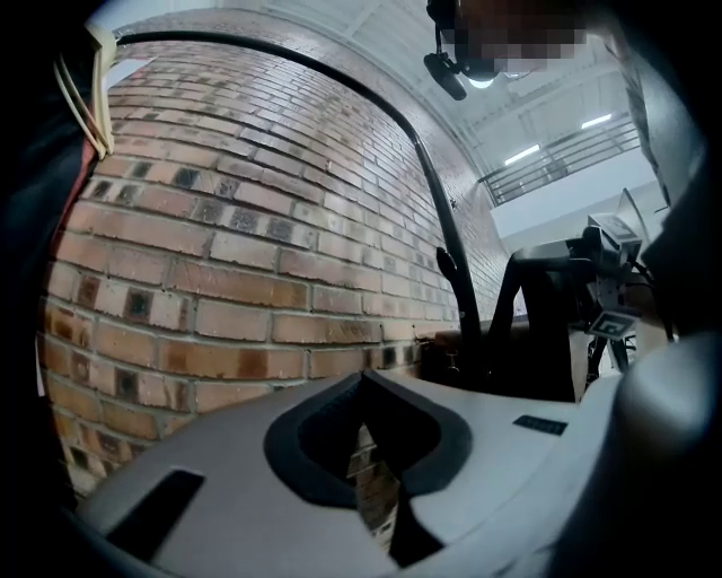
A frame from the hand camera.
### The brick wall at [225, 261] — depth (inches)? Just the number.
9.3

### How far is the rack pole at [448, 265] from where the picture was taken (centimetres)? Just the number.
18.7

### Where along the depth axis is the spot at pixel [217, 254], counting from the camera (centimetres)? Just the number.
23.0

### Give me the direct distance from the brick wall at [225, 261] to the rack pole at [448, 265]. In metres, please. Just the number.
0.333

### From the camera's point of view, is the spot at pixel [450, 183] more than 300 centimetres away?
Nope.

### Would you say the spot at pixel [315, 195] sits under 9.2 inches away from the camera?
Nope.

